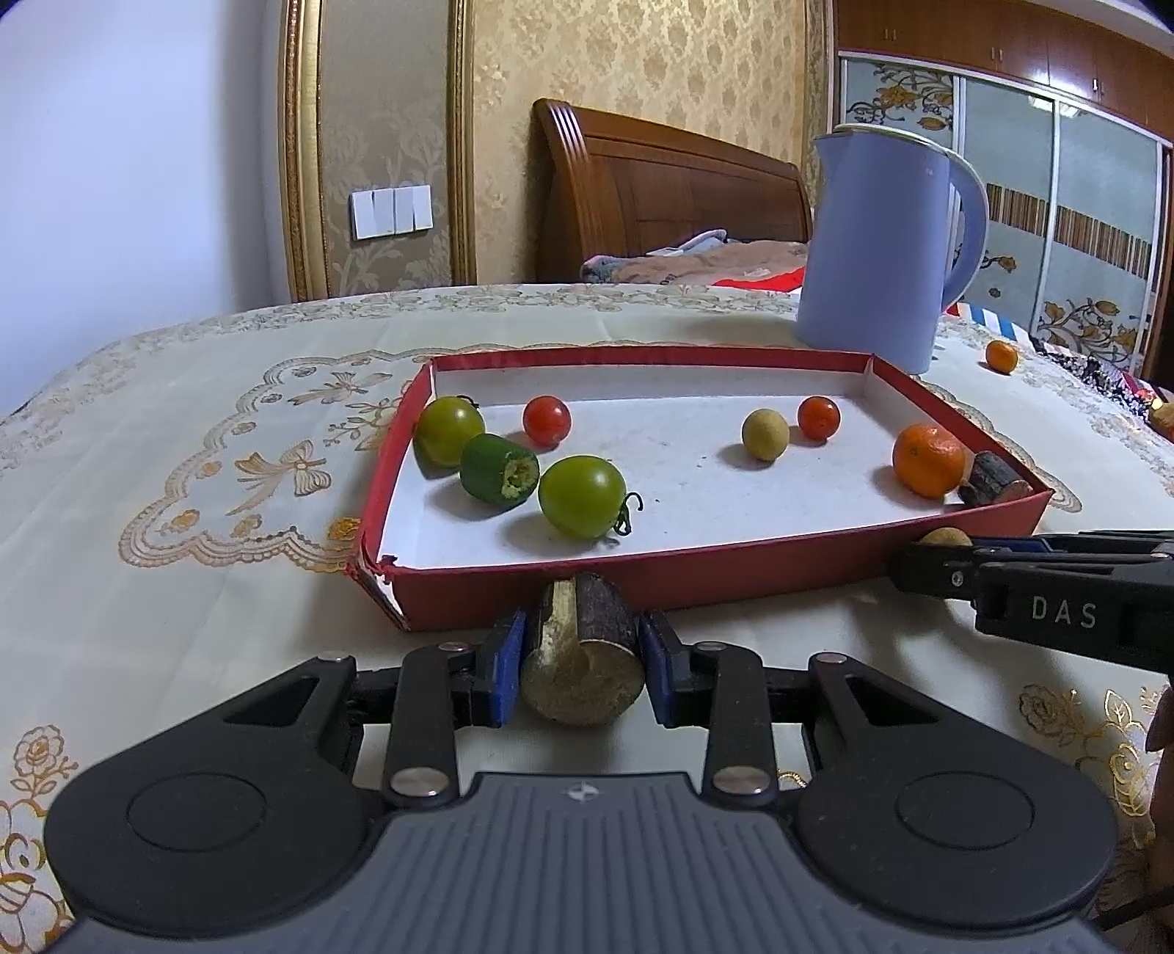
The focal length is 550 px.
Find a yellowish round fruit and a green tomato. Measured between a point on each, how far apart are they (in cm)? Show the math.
Yellowish round fruit: at (764, 432), depth ≈ 27.4 cm
Green tomato: at (446, 425), depth ≈ 25.6 cm
Difference in the image plane ≈ 15.9 cm
Depth difference = 27.4 - 25.6 = 1.8 cm
Straight-line distance = √(difference in the image plane² + depth difference²) = √(15.9² + 1.8²) = 16.0 cm
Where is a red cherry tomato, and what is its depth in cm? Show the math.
Pixel: (544, 419)
Opposite edges: (528, 402), (564, 438)
Size in pixels = √((564 - 528)² + (438 - 402)²) = 51 px
True size ≈ 2.7 cm
Distance = focal length · true size / size in pixels = 550 · 2.7 / 51 = 29.1 cm
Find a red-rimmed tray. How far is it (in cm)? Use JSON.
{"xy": [723, 528], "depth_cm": 23.6}
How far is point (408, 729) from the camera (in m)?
0.07
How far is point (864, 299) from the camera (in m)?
0.43
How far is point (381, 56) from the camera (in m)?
0.71
